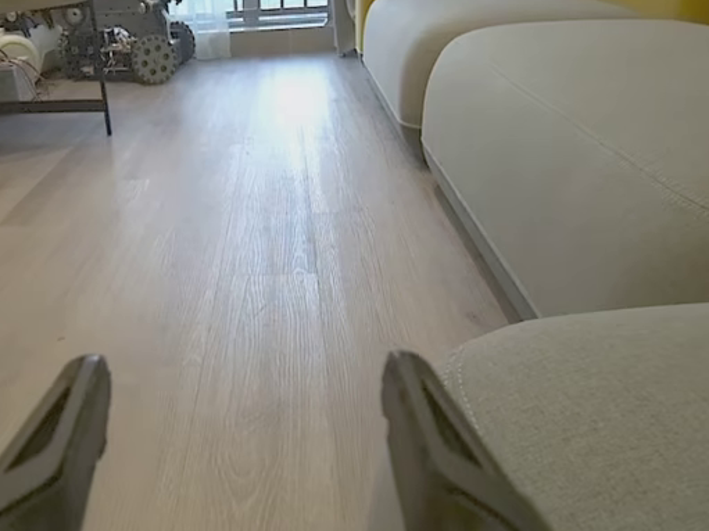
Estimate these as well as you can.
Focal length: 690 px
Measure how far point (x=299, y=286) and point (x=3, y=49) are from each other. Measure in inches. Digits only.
87.9
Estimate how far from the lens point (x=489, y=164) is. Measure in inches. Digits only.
43.7
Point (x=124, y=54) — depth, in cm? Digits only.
311.1
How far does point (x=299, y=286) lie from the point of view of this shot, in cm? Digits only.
123.0
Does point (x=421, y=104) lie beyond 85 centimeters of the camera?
Yes.
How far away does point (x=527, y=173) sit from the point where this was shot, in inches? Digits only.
37.5
